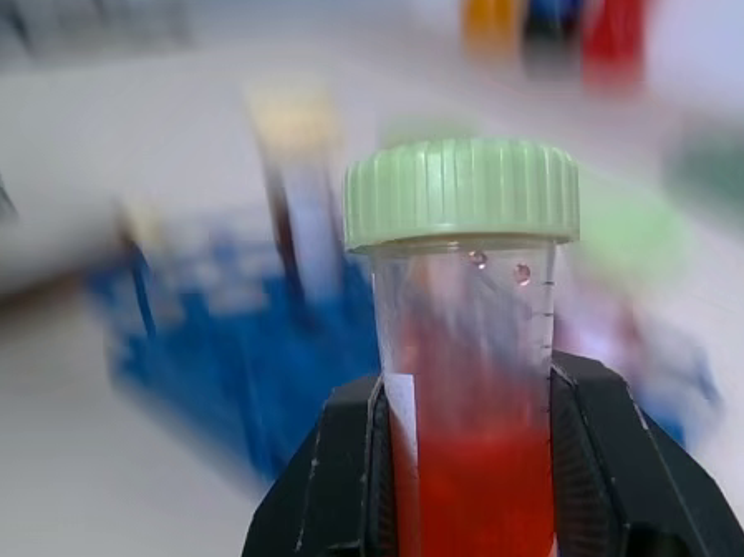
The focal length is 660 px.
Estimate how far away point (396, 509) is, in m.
0.09
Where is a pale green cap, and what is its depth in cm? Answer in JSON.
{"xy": [451, 186], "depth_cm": 7.9}
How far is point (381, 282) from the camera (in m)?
0.09
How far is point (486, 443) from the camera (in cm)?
8.8
